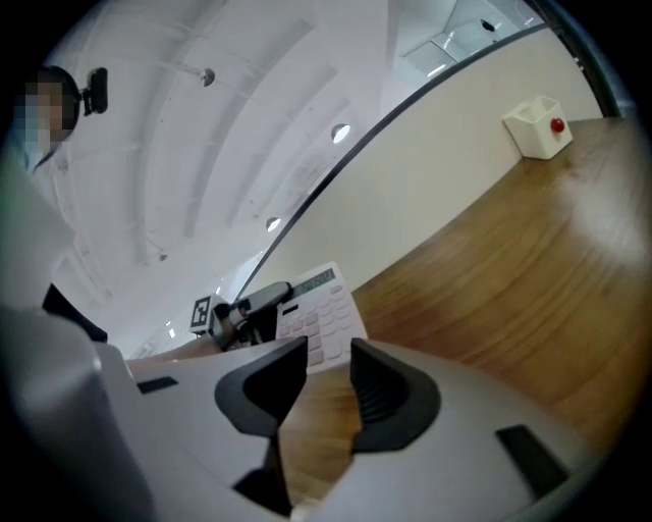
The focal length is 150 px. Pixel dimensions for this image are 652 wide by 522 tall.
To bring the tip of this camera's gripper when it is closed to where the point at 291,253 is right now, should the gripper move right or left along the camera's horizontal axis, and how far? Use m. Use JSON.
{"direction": "left", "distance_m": 0.098}

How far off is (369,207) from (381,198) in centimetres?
3.5

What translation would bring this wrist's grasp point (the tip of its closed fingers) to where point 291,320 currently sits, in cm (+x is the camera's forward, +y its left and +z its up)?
(9.4, 4.2, -2.9)

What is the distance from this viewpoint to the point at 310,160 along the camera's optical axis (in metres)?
4.24

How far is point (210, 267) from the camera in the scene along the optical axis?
3.81 m

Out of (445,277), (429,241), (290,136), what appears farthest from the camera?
(290,136)

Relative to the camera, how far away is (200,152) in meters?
2.04

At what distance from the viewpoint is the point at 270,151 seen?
128.95 inches

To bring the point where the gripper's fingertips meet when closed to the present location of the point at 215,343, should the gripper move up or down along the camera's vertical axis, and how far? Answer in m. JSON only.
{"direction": "down", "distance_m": 0.070}

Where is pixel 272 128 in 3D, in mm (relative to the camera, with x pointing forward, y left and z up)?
(2754, 1252, 3012)

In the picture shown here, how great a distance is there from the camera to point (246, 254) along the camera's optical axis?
4809 millimetres

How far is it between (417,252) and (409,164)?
197mm

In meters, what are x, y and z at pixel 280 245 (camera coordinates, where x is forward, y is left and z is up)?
(0.444, 0.139, 0.047)

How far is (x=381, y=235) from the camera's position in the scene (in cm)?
35.7

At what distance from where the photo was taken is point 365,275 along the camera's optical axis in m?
0.41

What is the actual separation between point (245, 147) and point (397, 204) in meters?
3.92

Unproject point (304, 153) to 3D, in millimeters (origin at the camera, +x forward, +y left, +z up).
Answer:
(4076, 709, 3264)

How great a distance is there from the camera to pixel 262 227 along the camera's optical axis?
205.93 inches

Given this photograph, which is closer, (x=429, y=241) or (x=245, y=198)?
(x=429, y=241)

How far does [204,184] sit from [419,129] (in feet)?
13.28

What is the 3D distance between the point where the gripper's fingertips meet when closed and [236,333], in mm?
174

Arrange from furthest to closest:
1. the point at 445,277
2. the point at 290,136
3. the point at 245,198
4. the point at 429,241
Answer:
the point at 245,198, the point at 290,136, the point at 429,241, the point at 445,277

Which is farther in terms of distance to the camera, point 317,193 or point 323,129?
point 323,129

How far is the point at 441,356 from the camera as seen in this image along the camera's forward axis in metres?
0.13

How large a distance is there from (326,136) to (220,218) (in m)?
3.89

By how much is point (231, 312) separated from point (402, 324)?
0.27 m

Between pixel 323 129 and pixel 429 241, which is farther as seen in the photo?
pixel 323 129
